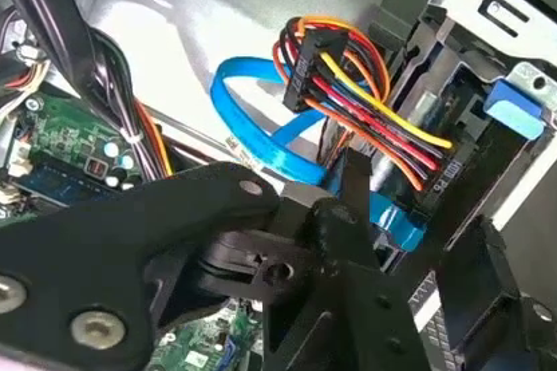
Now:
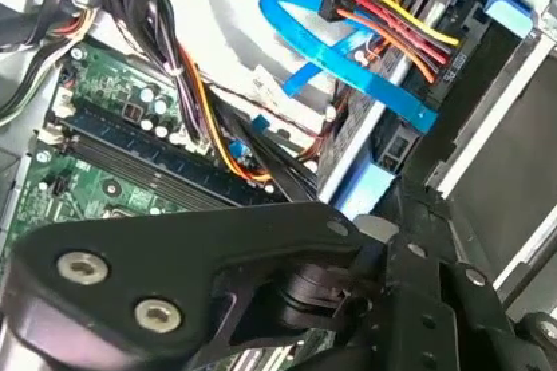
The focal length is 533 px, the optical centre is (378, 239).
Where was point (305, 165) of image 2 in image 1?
hidden
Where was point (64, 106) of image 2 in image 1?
[19, 164]
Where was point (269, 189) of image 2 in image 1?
hidden
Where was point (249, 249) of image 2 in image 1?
on the gripper
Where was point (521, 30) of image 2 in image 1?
[529, 132]
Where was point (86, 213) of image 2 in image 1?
hidden
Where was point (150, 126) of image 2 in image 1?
[116, 182]
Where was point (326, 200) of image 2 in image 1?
hidden
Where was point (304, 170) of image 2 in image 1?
hidden
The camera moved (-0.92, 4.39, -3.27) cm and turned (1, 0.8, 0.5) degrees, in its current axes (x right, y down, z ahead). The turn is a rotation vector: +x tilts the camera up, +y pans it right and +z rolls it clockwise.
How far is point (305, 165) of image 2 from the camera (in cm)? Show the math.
Match in image 1: hidden, so can't triangulate
Estimated depth ≈ 29.5 cm
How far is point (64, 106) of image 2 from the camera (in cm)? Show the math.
Match in image 1: (19, 164)
Lens distortion: small
Corrected for the turn = (19, 164) rotated by (-1, -0.8, -0.5) degrees = (8, 176)
Parallax in y = 176 − 106 = 70 px
Pixels from centre = 176 − 239 = -63 px
Depth = (focal length × move down − pixels from centre × move ahead) ÷ parallax = (533 × 4.39 − (-63) × (-3.27)) ÷ 70 = (2339.87 − 206.01) ÷ 70 = 2133.86 ÷ 70 = 30.5 cm
